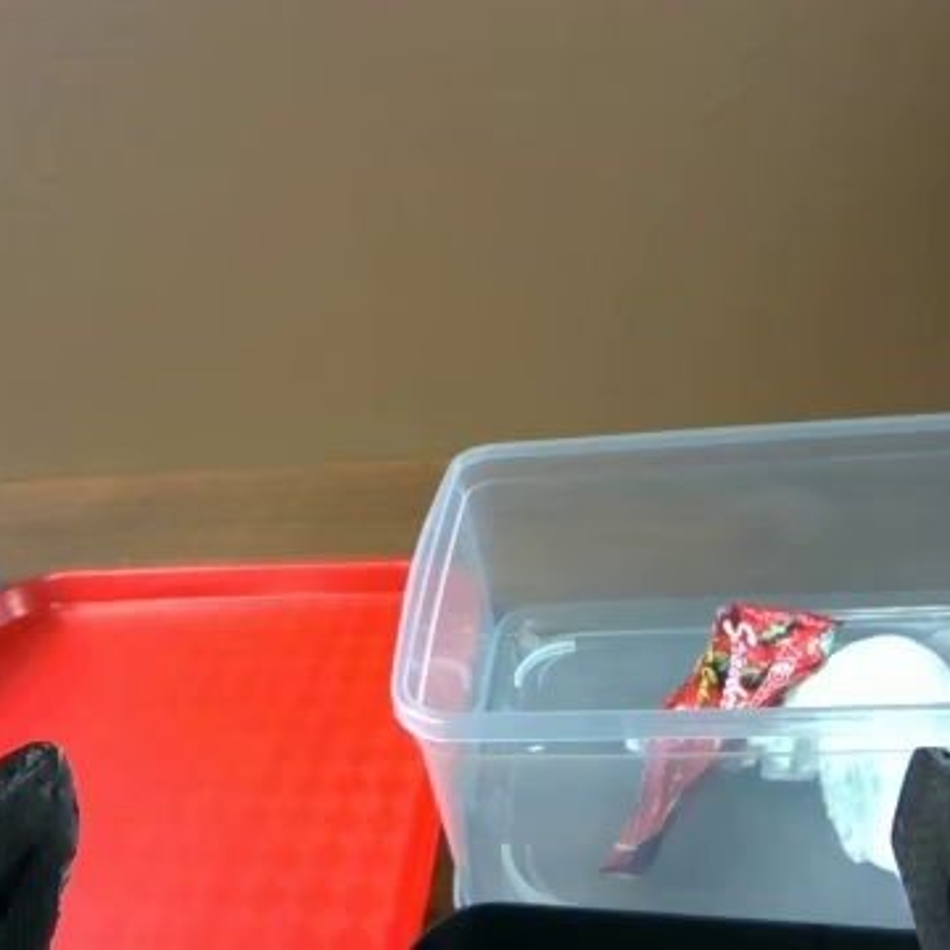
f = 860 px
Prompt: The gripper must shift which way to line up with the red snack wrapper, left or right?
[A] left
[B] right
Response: B

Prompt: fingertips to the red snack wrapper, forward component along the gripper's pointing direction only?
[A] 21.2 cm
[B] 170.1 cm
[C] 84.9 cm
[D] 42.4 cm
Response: A

